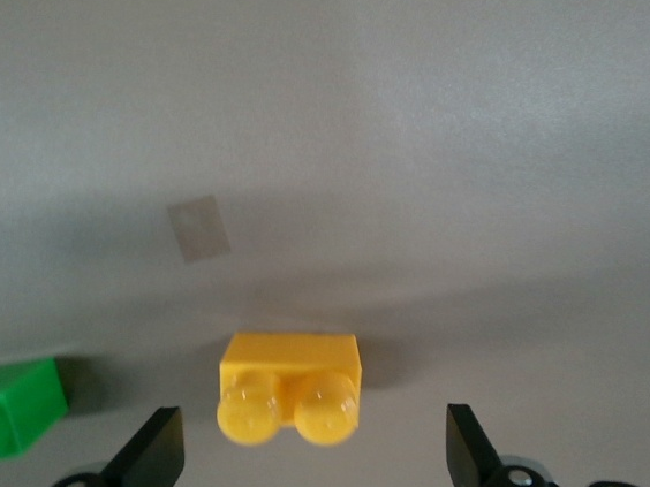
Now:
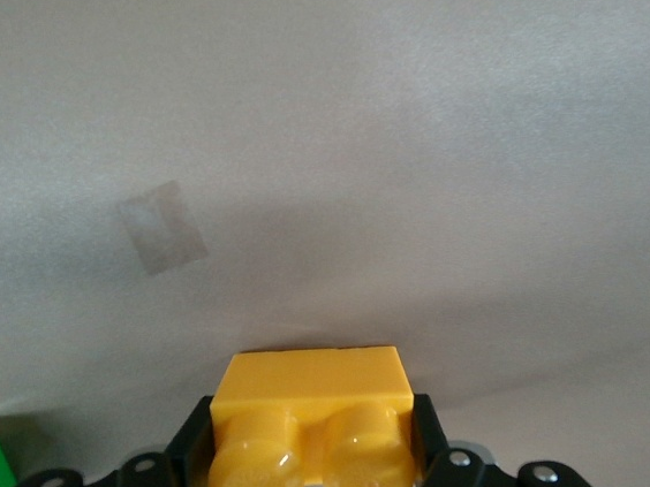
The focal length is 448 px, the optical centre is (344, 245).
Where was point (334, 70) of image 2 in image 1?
[340, 127]
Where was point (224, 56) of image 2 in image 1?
[259, 108]
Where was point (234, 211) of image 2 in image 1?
[254, 222]
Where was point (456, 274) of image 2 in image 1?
[415, 286]
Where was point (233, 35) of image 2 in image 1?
[267, 93]
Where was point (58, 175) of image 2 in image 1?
[126, 182]
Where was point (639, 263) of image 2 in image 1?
[552, 291]
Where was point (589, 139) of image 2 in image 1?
[524, 197]
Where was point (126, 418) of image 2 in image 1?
[155, 367]
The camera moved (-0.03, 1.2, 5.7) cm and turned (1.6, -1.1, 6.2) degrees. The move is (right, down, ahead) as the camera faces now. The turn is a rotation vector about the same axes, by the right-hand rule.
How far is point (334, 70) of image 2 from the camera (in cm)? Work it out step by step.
Same point in image 1: (340, 127)
Lens distortion: small
Corrected for the turn = (340, 127) rotated by (-1.6, 1.1, -6.2) degrees = (337, 141)
Disparity in y = 141 - 70 = 71 px
Pixels from centre = 141 - 245 = -104 px
Depth = (focal length × move down - pixels from centre × move ahead) / disparity = (448 × 1.2 - (-104) × 5.7) / 71 = (537.6 - (-592.8)) / 71 = 1130.4 / 71 = 15.9 cm
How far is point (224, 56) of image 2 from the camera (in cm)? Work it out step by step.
Same point in image 1: (259, 108)
Lens distortion: small
Corrected for the turn = (259, 108) rotated by (-1.6, 1.1, -6.2) degrees = (255, 131)
Disparity in y = 131 - 56 = 75 px
Pixels from centre = 131 - 245 = -114 px
Depth = (focal length × move down - pixels from centre × move ahead) / disparity = (448 × 1.2 - (-114) × 5.7) / 75 = (537.6 - (-649.8)) / 75 = 1187.4 / 75 = 15.8 cm
